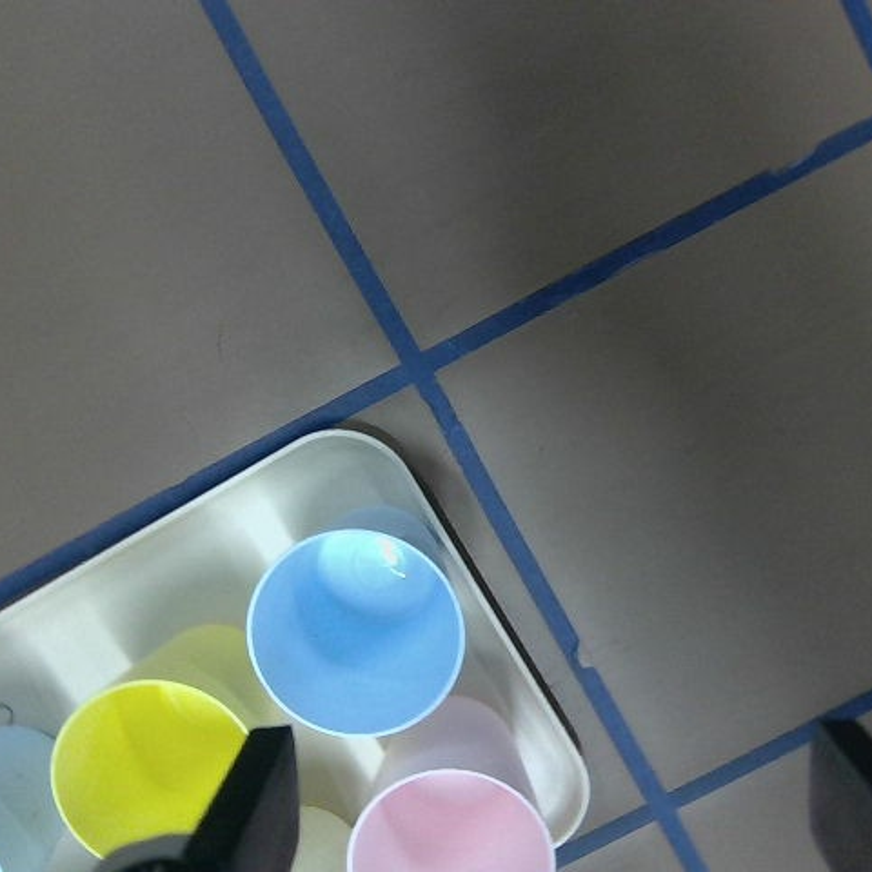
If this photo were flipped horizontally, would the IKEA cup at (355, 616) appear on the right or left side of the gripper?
right

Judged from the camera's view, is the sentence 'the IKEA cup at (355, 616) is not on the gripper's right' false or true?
true

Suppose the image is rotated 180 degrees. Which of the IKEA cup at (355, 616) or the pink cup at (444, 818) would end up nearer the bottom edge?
the IKEA cup

